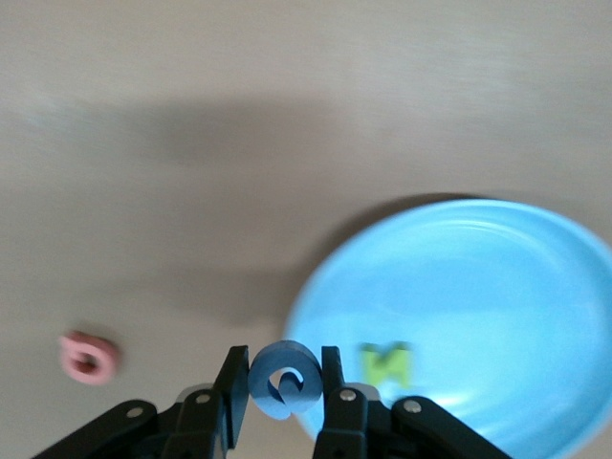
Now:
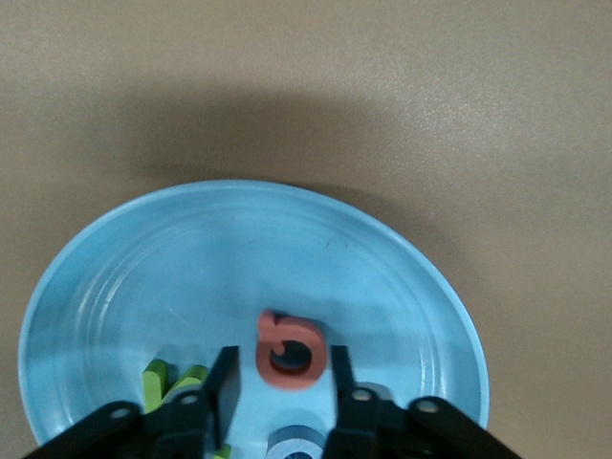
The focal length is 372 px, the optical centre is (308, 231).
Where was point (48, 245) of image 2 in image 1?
[278, 272]
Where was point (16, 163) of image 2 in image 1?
[253, 217]
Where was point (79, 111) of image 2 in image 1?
[299, 171]
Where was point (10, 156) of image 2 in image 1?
[248, 213]
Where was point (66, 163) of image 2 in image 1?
[290, 210]
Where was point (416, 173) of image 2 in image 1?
[554, 169]
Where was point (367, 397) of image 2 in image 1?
on the gripper
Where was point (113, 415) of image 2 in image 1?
on the gripper
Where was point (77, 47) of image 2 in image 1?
[297, 126]
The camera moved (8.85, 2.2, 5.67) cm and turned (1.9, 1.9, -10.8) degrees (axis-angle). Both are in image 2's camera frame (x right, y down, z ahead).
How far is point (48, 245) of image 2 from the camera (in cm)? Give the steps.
In image 1: (278, 272)
Lens distortion: small
With the camera's turn undone = (278, 272) rotated by (-1.9, -1.9, 10.8) degrees = (257, 277)
Parallax in x = 257 - 48 = 209 px
Pixels from centre = 257 - 308 = -51 px
Depth = (focal length * move right - pixels from centre * move ahead) / parallax = (372 * 8.85 - (-51) * 5.67) / 209 = (3292.2 - (-289.17)) / 209 = 3581.37 / 209 = 17.1 cm
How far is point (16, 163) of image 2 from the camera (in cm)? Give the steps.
In image 1: (253, 217)
Lens distortion: small
With the camera's turn undone = (253, 217) rotated by (-1.9, -1.9, 10.8) degrees = (243, 218)
Parallax in x = 243 - 16 = 227 px
Pixels from centre = 243 - 308 = -65 px
Depth = (focal length * move right - pixels from centre * move ahead) / parallax = (372 * 8.85 - (-65) * 5.67) / 227 = (3292.2 - (-368.55)) / 227 = 3660.75 / 227 = 16.1 cm
